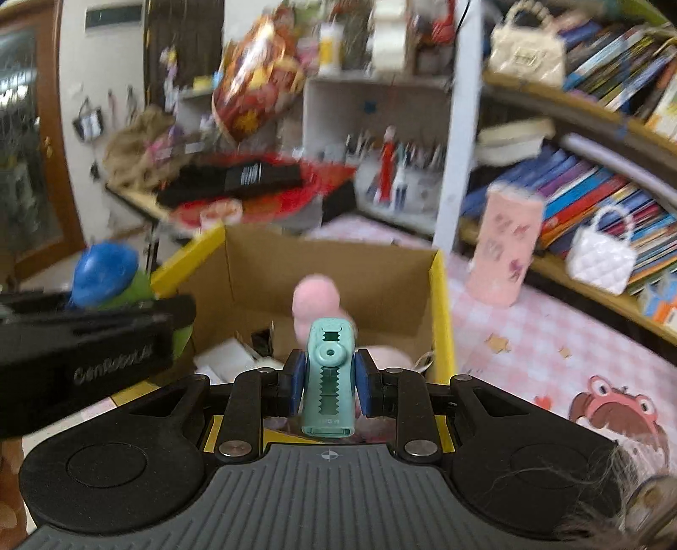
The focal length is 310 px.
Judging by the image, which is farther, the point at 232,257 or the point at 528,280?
the point at 528,280

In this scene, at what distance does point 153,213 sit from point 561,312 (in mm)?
853

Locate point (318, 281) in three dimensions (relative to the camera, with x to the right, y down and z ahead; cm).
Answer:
(-0.9, 0.0, 29.9)

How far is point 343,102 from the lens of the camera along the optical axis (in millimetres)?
774

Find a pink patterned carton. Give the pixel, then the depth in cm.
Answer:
(506, 250), 37.0 cm

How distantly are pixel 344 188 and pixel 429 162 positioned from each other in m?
0.231

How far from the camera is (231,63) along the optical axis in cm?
65.1

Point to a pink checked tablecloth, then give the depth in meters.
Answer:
(529, 339), 0.357 meters

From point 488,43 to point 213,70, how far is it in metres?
1.340

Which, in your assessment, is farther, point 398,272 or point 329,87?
point 329,87

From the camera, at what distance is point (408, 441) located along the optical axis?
0.197 feet

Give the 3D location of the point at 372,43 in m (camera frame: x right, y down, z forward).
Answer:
(0.073, -0.387, 0.403)

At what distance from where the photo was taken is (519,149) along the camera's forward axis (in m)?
0.424

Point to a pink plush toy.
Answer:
(315, 303)

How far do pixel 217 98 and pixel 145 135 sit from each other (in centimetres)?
42.6

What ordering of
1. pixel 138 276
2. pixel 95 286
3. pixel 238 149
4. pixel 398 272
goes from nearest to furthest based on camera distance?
pixel 95 286, pixel 138 276, pixel 398 272, pixel 238 149

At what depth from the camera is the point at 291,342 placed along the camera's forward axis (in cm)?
34.7

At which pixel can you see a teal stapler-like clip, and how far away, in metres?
(329, 381), 0.126 metres

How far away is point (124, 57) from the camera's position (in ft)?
4.936

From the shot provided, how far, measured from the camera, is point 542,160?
437 mm

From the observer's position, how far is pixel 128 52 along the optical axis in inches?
59.24
